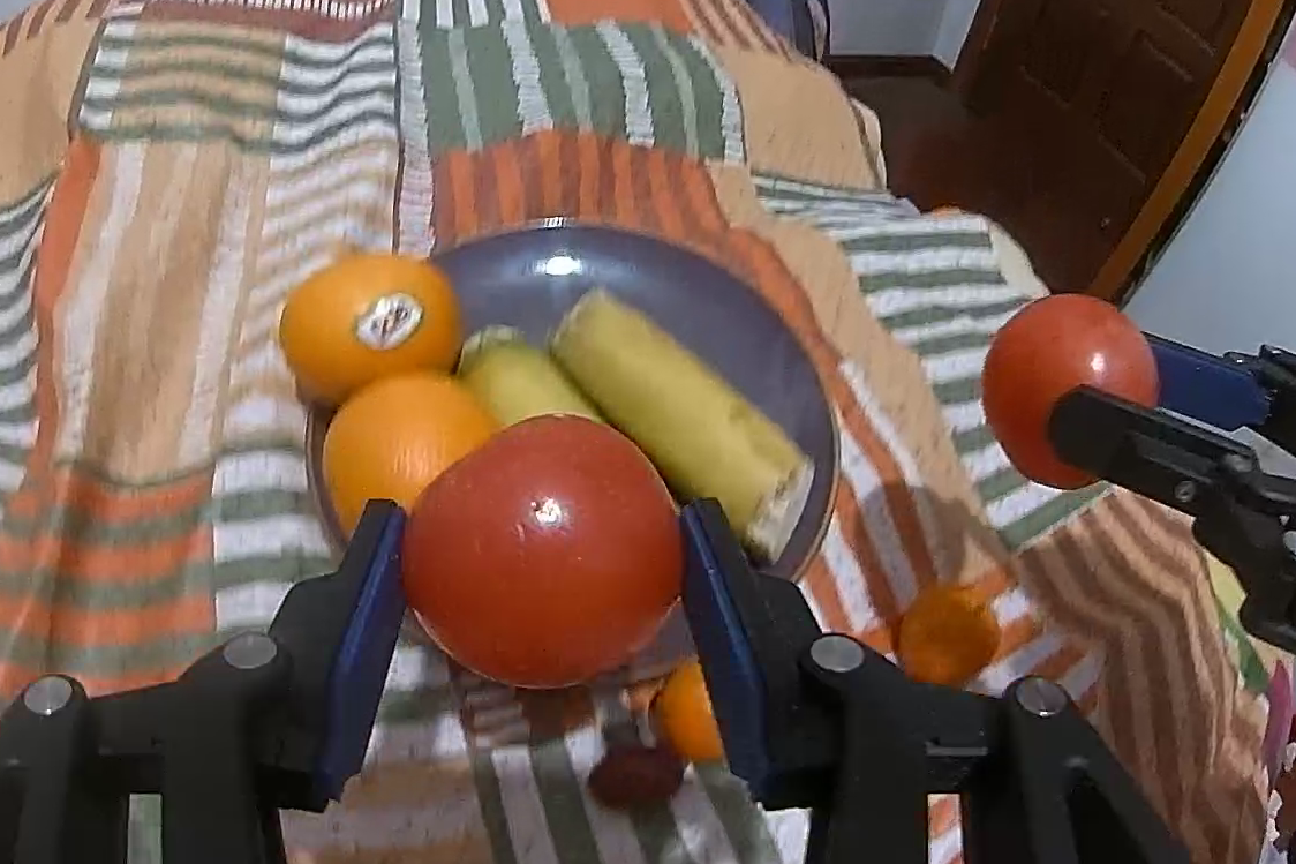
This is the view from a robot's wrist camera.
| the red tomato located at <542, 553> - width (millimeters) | 44 |
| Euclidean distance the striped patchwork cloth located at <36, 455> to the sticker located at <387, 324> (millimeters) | 163 |
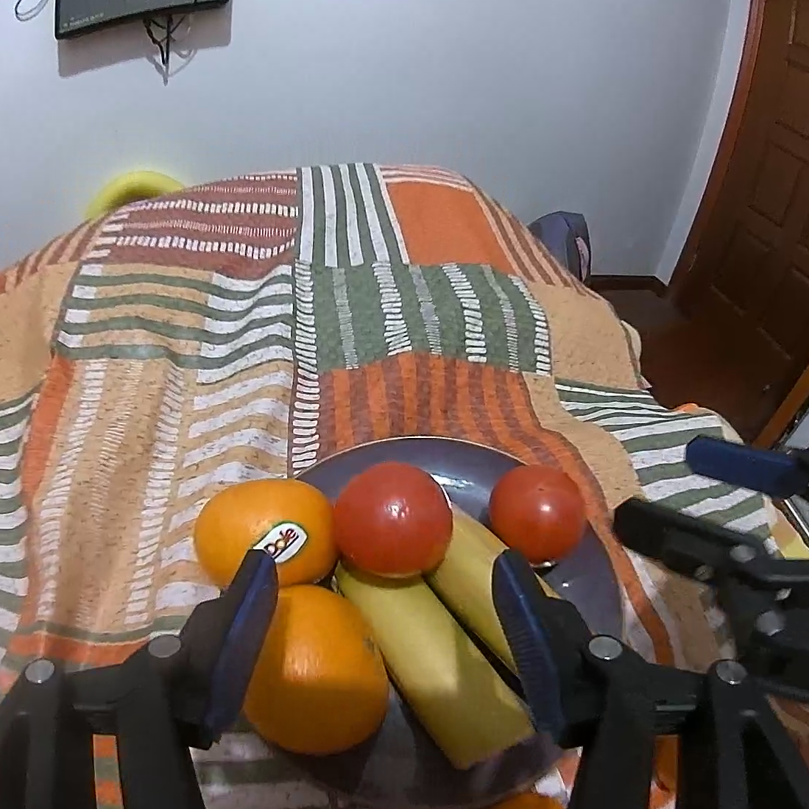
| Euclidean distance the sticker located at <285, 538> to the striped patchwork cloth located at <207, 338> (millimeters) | 219 |
